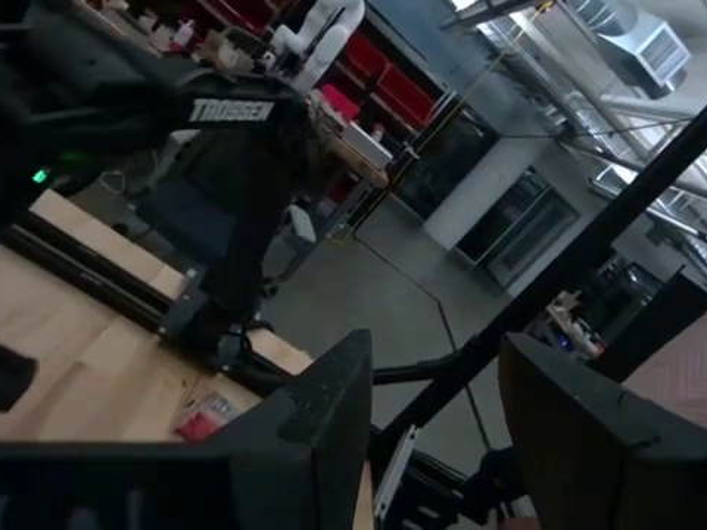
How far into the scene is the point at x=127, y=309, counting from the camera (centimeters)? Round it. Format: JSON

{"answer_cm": 73}

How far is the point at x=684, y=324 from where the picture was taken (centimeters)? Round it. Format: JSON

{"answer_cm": 248}

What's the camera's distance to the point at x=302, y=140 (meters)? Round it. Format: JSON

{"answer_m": 0.50}

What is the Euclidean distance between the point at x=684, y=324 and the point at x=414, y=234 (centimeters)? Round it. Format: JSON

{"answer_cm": 358}

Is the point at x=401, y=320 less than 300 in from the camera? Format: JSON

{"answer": true}

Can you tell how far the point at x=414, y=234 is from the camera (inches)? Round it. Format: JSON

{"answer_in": 229}

